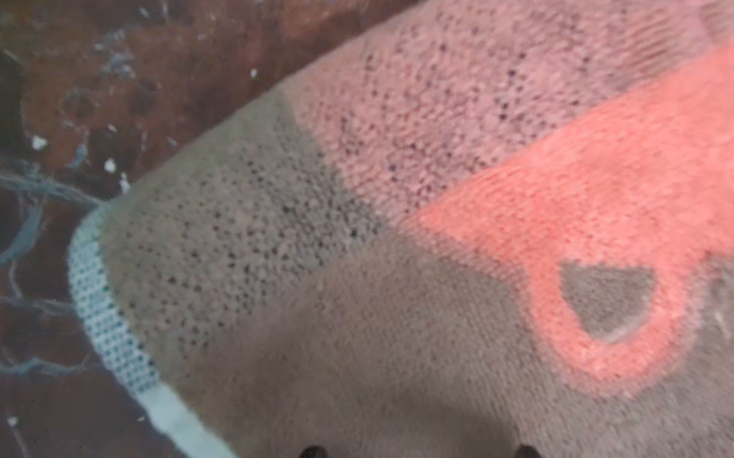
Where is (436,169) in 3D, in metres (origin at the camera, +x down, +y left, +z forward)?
(-0.011, -0.015, 0.092)

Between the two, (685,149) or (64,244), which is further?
(64,244)

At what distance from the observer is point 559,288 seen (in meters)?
0.095

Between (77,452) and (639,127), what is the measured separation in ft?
0.463

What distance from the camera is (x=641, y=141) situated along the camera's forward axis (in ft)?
0.293

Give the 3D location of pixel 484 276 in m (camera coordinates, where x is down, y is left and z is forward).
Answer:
(0.009, -0.025, 0.095)

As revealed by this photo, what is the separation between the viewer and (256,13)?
10.9 cm

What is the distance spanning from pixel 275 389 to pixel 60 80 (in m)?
0.080

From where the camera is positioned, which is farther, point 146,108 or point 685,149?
point 146,108

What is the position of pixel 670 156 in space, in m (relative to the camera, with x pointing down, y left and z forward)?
(-0.014, -0.065, 0.090)

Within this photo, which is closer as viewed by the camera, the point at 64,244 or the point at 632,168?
the point at 632,168

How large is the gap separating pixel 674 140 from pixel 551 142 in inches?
1.06

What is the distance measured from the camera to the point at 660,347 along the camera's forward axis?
0.095m

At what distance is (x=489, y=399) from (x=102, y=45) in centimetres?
11.3

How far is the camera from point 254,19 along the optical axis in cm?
10.9

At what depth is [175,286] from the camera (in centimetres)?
9.1

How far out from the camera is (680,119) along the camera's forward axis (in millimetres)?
89

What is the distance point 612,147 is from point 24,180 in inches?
5.07

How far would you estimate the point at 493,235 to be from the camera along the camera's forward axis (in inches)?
3.71

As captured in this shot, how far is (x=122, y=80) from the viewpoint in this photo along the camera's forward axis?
4.34 inches
